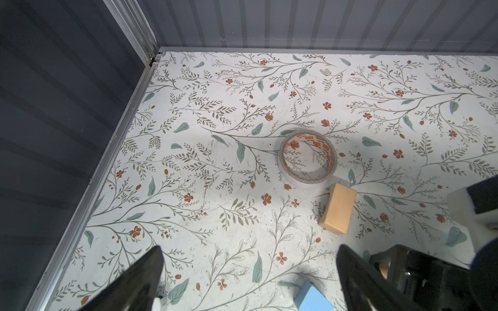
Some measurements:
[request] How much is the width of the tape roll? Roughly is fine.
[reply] Around 91 millimeters across.
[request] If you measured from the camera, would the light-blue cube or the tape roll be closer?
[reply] The light-blue cube is closest.
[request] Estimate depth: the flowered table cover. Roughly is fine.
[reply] About 291 millimeters.
